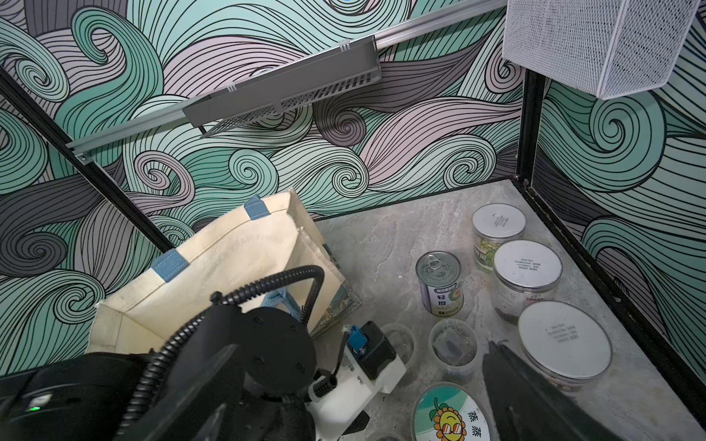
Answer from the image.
Relative to the sunflower-sticker jar located at (451, 416), the gripper is on the left.
the location of the cream canvas bag located at (229, 260) relative to the sunflower-sticker jar located at (451, 416), in camera left/right, up/down, forward/back: 34.0 cm to the left, 13.8 cm up and 17.0 cm forward
The sideways direction that takes the gripper toward the silvery can located at (438, 282) is right.
Along the image's vertical axis, the silvery can located at (438, 282) is displaced from the sunflower-sticker jar located at (451, 416) in this direction: up.
